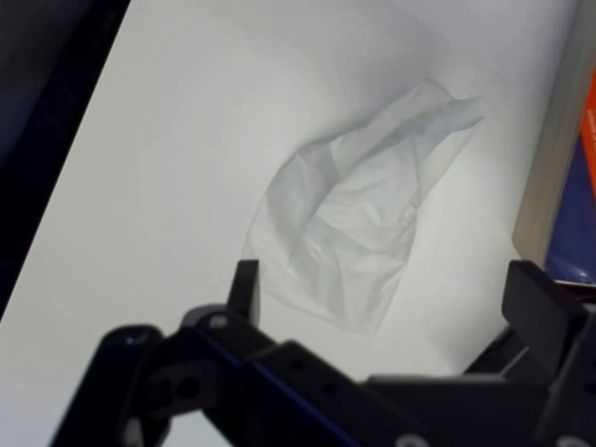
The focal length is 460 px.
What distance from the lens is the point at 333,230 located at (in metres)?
0.332

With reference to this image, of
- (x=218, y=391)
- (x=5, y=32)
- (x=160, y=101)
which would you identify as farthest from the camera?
(x=5, y=32)

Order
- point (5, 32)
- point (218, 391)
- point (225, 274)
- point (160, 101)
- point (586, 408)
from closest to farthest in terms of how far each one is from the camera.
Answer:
1. point (586, 408)
2. point (218, 391)
3. point (160, 101)
4. point (225, 274)
5. point (5, 32)

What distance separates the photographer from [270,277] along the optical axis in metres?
0.354

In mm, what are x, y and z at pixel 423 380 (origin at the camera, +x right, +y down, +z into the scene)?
(27, 34, 97)

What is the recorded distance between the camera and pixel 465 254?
319mm

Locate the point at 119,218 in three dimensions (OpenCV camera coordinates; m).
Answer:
(-0.142, -0.004, 0.362)

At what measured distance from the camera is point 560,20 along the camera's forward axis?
26.1 cm

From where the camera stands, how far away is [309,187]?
12.77 inches

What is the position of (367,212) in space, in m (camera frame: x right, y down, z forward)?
(0.049, -0.008, 0.322)

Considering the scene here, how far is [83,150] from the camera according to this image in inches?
13.70

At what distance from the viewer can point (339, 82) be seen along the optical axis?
0.296 m

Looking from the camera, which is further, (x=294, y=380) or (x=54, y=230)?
(x=54, y=230)

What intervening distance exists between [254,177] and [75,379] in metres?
0.274

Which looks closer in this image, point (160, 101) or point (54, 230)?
point (160, 101)

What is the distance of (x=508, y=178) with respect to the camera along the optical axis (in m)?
0.296

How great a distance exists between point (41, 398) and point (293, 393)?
46.4cm

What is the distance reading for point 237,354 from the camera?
10.1 centimetres

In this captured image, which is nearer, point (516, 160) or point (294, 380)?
point (294, 380)

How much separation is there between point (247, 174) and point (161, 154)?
0.066 metres

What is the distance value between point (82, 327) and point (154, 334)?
0.345 metres

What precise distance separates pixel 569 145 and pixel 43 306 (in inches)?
16.68

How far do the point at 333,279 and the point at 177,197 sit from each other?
13.4 centimetres
